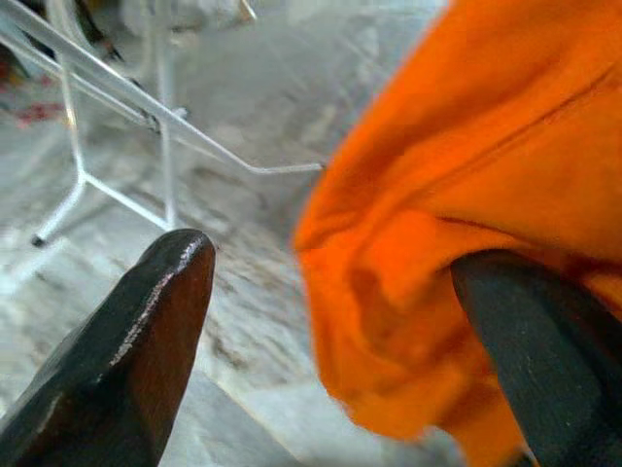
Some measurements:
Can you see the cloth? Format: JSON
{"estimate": true}
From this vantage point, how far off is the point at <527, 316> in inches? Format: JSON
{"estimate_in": 2.8}
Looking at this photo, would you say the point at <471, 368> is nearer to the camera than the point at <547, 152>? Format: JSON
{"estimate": false}
